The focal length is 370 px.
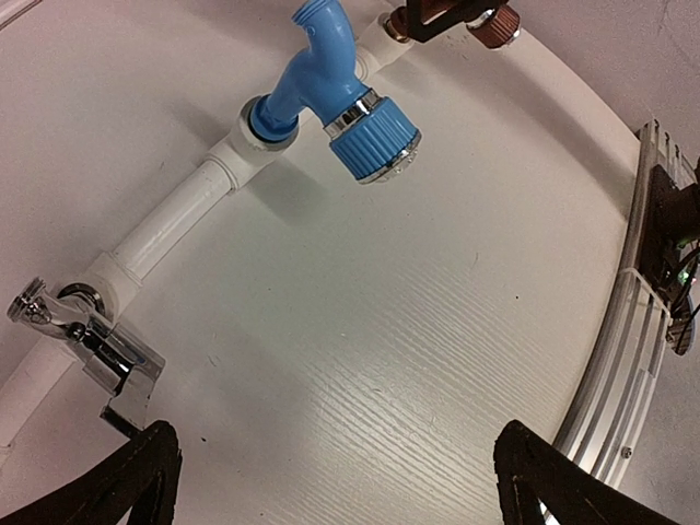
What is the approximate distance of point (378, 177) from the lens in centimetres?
16.6

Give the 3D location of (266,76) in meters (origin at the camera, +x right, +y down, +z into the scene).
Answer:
(-0.064, -0.156, 0.293)

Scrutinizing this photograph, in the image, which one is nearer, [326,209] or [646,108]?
[326,209]

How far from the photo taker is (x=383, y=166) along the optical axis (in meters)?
0.16

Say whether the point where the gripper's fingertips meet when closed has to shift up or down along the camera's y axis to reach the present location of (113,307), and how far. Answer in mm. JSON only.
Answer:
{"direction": "up", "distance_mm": 24}

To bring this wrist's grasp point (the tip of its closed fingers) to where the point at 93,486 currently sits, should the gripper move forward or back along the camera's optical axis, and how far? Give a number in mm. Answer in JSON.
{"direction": "back", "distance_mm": 38}

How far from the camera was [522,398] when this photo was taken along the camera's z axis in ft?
0.83

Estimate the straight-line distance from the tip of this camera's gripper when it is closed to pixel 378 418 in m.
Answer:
0.15

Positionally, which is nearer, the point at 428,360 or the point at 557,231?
the point at 428,360

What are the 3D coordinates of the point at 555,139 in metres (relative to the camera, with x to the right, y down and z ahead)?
(0.237, -0.129, 0.352)

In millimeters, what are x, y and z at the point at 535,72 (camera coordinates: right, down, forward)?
(246, -231, 387)

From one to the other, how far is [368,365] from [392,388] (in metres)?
0.02

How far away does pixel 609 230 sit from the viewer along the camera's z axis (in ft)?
1.09

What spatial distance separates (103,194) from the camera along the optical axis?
0.23 m

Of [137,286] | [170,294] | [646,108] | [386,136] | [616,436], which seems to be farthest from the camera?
[646,108]

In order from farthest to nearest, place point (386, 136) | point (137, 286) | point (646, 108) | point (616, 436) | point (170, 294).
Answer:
point (646, 108), point (616, 436), point (170, 294), point (137, 286), point (386, 136)

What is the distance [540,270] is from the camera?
0.956 ft

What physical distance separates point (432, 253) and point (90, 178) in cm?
26.6

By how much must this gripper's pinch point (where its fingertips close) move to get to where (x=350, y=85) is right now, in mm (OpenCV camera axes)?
(4, -126, 57)

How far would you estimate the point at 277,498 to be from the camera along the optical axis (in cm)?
19.7

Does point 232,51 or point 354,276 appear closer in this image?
point 354,276

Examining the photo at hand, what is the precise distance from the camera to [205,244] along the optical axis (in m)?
0.24

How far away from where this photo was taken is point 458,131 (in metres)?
0.32

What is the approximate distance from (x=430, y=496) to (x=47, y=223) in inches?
13.23

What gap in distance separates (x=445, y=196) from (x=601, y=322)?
0.20 meters

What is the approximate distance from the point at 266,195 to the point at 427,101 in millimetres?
179
